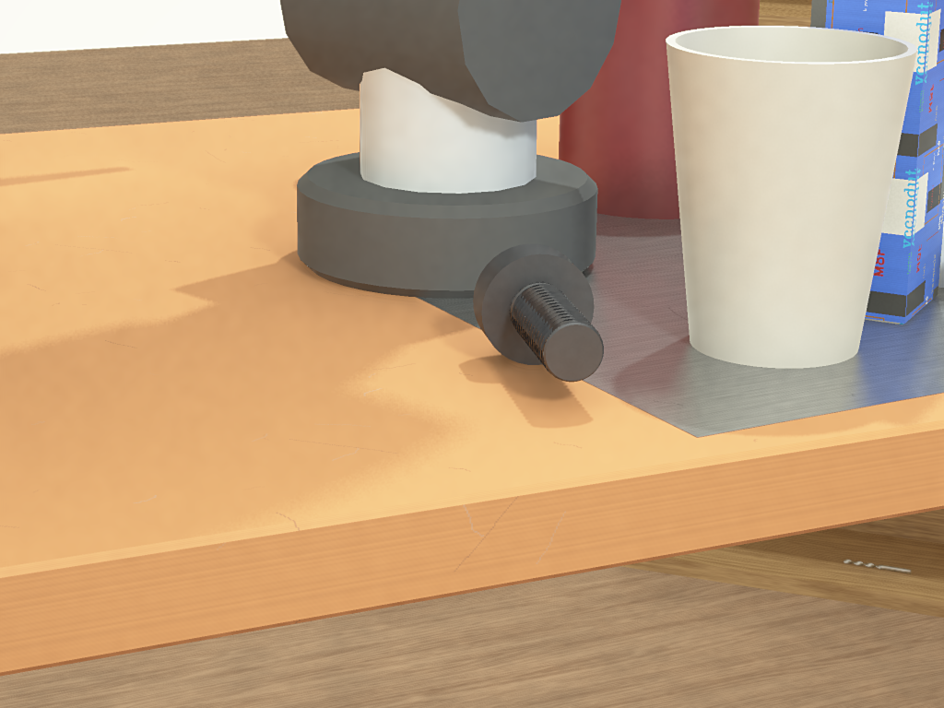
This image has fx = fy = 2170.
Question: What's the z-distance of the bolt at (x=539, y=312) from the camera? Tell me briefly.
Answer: Along the camera's viewing axis, the bolt at (x=539, y=312) is 68.6 centimetres out.

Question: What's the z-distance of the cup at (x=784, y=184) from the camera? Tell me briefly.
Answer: Along the camera's viewing axis, the cup at (x=784, y=184) is 69.5 centimetres out.

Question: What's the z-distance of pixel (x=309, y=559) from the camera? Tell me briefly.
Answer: Along the camera's viewing axis, pixel (x=309, y=559) is 58.4 centimetres out.

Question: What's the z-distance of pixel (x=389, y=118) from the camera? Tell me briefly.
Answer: Along the camera's viewing axis, pixel (x=389, y=118) is 80.7 centimetres out.

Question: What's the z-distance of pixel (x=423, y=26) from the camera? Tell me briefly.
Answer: Along the camera's viewing axis, pixel (x=423, y=26) is 77.2 centimetres out.

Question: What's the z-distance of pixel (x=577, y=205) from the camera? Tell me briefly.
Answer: Along the camera's viewing axis, pixel (x=577, y=205) is 81.2 centimetres out.

